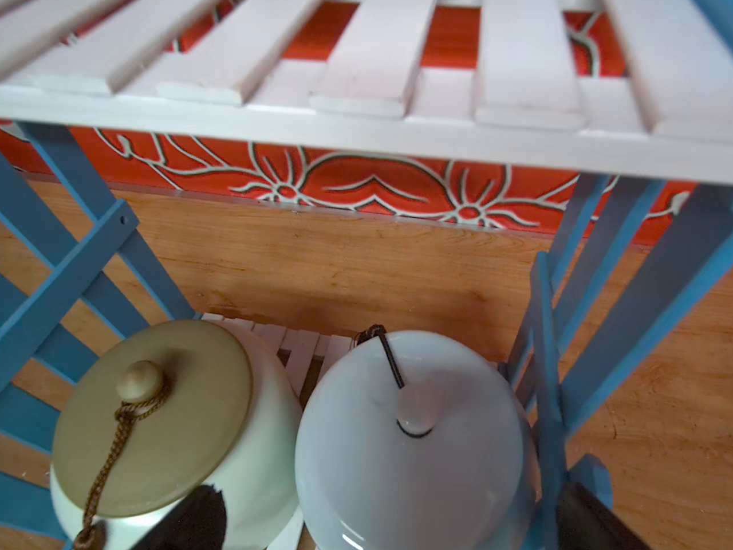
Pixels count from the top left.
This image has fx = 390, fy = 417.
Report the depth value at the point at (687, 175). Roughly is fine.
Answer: Roughly 7 centimeters
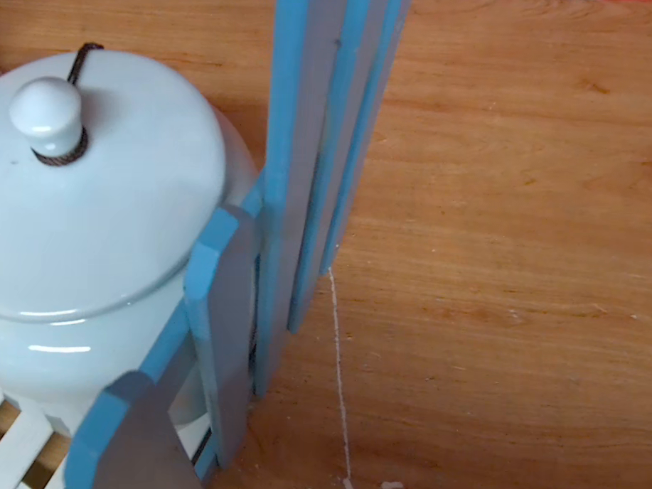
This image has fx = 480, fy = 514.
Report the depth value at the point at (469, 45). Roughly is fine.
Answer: Roughly 40 centimeters
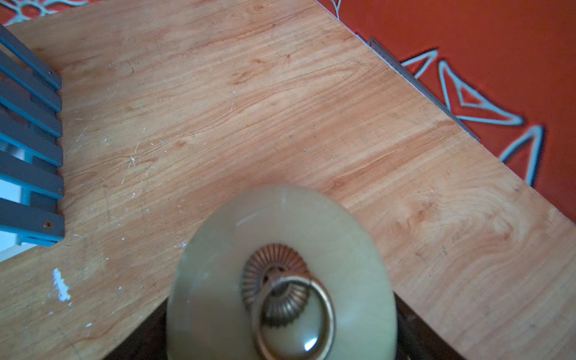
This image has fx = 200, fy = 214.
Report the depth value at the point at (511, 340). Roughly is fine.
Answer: Roughly 13 centimeters
